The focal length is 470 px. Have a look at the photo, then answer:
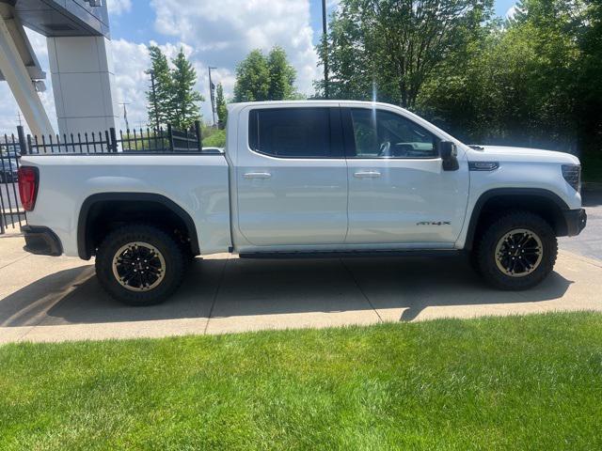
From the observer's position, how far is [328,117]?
498 centimetres

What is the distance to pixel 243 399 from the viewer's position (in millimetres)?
2957

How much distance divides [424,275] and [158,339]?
339 centimetres

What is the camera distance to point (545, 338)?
12.2 feet

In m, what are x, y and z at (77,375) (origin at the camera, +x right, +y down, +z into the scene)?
(-1.58, 1.06, 3.33)

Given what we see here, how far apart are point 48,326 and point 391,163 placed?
3.75 m

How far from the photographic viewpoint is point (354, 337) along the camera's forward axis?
3875mm

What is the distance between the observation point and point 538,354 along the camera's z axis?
345 centimetres

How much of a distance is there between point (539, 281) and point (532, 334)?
5.19ft

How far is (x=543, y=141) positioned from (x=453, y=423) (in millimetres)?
17360

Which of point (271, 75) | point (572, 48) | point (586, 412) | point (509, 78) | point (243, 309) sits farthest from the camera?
point (271, 75)

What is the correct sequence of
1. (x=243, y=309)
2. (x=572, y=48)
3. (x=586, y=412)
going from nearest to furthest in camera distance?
(x=586, y=412)
(x=243, y=309)
(x=572, y=48)

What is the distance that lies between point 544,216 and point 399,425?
368 centimetres

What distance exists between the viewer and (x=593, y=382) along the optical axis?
3.06 meters

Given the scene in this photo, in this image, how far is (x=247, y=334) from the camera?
4.02 m

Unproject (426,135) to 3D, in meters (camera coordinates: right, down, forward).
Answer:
(1.33, -0.95, 4.97)

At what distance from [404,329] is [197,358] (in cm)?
175

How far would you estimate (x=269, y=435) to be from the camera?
2.61 meters

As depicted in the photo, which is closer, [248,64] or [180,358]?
[180,358]

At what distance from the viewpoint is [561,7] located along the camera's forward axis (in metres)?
14.4

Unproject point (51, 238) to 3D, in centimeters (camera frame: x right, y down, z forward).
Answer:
(-250, 13, 470)

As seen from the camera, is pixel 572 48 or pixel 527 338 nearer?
pixel 527 338

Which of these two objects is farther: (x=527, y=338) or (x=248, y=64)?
(x=248, y=64)
